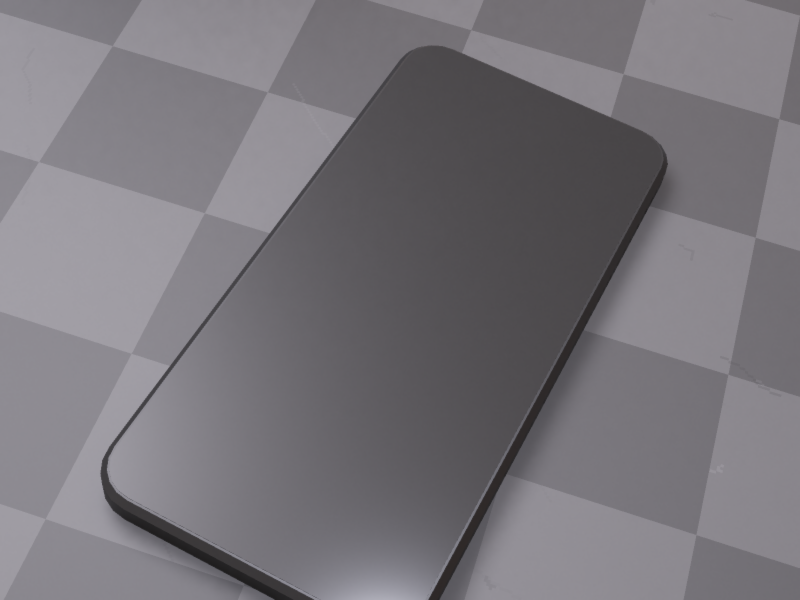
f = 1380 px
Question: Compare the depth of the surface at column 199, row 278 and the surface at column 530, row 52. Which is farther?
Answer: The surface at column 530, row 52

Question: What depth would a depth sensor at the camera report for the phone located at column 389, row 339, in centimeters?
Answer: Around 31.6cm

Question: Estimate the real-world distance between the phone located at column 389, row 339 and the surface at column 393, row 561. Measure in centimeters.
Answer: Around 5.5cm

